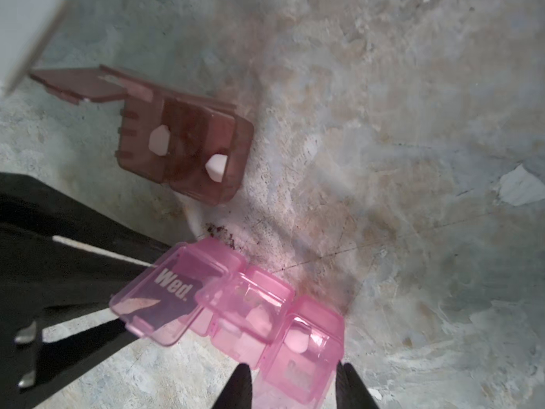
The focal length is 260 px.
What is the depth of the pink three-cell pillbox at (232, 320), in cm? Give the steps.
Real size ≈ 8.3 cm
Endpoints: (151, 266), (329, 386)
Size in the image = sqrt((329 - 151)^2 + (386 - 266)^2) = 215 px
Depth = focal length * real size / size in the image = 260 * 8.3 / 215 = 10.0 cm
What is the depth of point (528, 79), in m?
0.101
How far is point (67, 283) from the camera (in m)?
0.085
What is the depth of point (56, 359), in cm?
10.2
